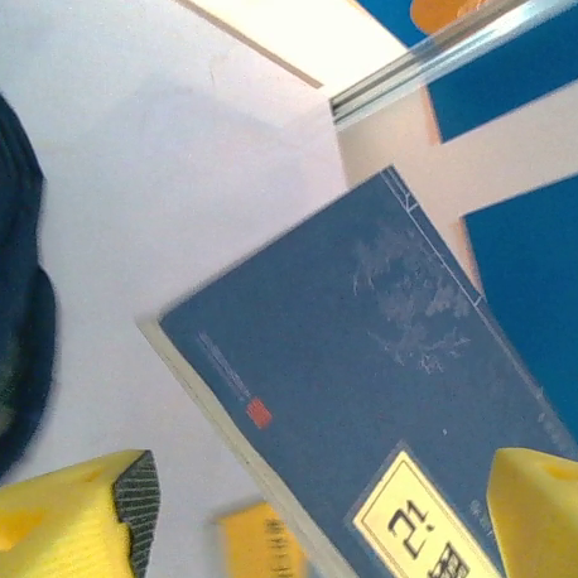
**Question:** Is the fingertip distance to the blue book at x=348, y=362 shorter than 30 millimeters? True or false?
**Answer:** false

